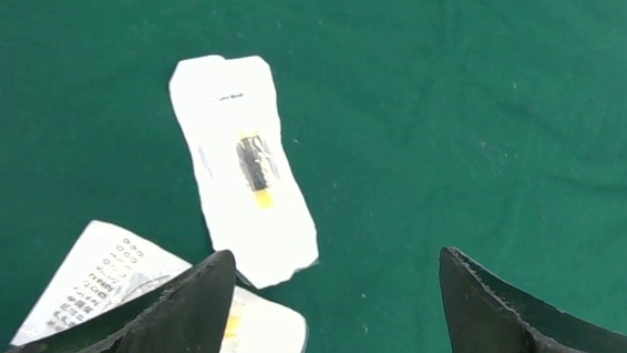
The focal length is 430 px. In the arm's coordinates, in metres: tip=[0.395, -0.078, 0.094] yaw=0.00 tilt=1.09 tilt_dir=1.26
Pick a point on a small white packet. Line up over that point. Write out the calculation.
Small white packet: pixel (255, 209)
Spot straight below the gripper: (264, 255)
Error right in the picture ~ -0.005 m
Error up in the picture ~ 0.022 m
Picture right, in the arm's axes = (cos(yaw), sin(yaw)) = (cos(0.00), sin(0.00)) = (1.000, 0.000)
Picture up, in the arm's axes = (-sin(yaw), cos(yaw)) = (0.000, 1.000)
Move = error right * picture right + error up * picture up = -0.005 * (1.000, 0.000) + 0.022 * (0.000, 1.000) = (-0.005, 0.022) m
Target = tip + move = (0.395, -0.078) + (-0.005, 0.022) = (0.390, -0.056) m
Distance to move = sqrt((-0.005)**2 + 0.022**2) = 0.023 m
Lined up before the move (within 0.02 m)? 0.023 >= 0.02, so no
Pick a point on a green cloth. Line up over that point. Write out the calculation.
Green cloth: pixel (456, 58)
Spot straight below the gripper: (264, 255)
Error right in the picture ~ 0.135 m
Error up in the picture ~ 0.138 m
Picture right, in the arm's axes = (cos(yaw), sin(yaw)) = (cos(0.00), sin(0.00)) = (1.000, 0.000)
Picture up, in the arm's axes = (-sin(yaw), cos(yaw)) = (0.000, 1.000)
Move = error right * picture right + error up * picture up = 0.135 * (1.000, 0.000) + 0.138 * (0.000, 1.000) = (0.135, 0.138) m
Target = tip + move = (0.395, -0.078) + (0.135, 0.138) = (0.530, 0.060) m
Distance to move = sqrt(0.135**2 + 0.138**2) = 0.193 m
Lined up before the move (within 0.02 m)? 0.193 >= 0.02, so no
